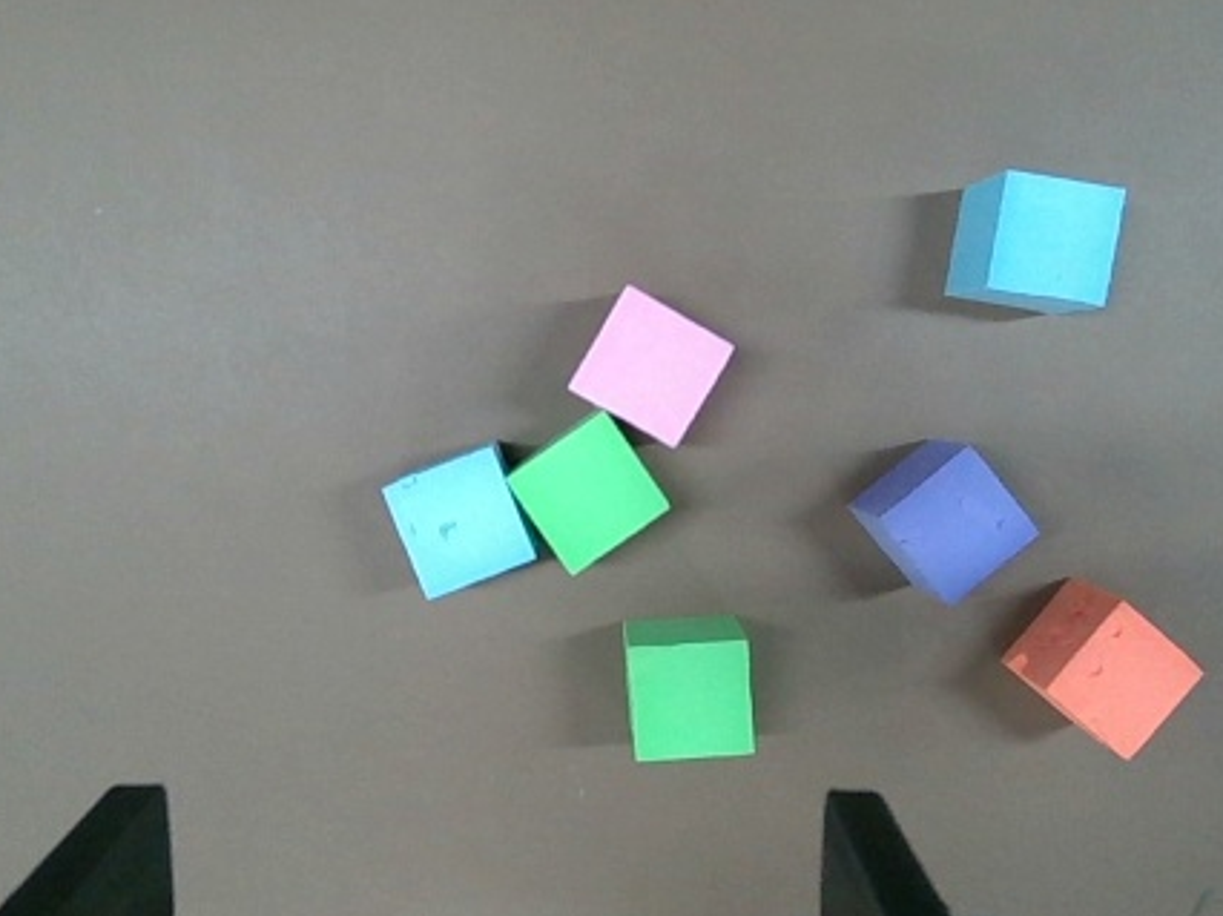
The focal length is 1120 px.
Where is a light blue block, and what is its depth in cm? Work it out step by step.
Location: (1037, 236)
Opposite edges: (958, 229), (1114, 255)
Size in pixels = sqrt((1114 - 958)^2 + (255 - 229)^2) = 158 px
Actual size: about 7.7 cm
Depth = focal length * actual size / size in pixels = 1120 * 7.7 / 158 = 54.6 cm
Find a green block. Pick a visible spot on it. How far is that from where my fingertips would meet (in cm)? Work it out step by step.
Where the fingertips would meet: pixel (496, 864), depth: about 16.4 cm
Green block: pixel (587, 489), depth: about 55.8 cm
Ahead = object depth - fingertip depth = 55.8 - 16.4 = 39.4 cm
Right of the fingertips: about 2.1 cm
Down from the fingertips: about -3.9 cm
Total distance = sqrt(ahead^2 + right^2 + down^2) = sqrt(39.4^2 + 2.1^2 + (-3.9)^2) = 39.6 cm
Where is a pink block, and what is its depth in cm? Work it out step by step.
Location: (650, 371)
Opposite edges: (597, 335), (704, 397)
Size in pixels = sqrt((704 - 597)^2 + (397 - 335)^2) = 124 px
Actual size: about 6.1 cm
Depth = focal length * actual size / size in pixels = 1120 * 6.1 / 124 = 55.1 cm
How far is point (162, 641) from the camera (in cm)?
61.9
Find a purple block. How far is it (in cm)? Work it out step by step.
Location: (943, 515)
Opposite edges: (893, 562), (995, 477)
Size in pixels = sqrt((995 - 893)^2 + (562 - 477)^2) = 133 px
Actual size: about 6.6 cm
Depth = focal length * actual size / size in pixels = 1120 * 6.6 / 133 = 55.6 cm
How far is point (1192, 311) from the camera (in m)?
0.62
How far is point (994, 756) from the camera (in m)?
0.63
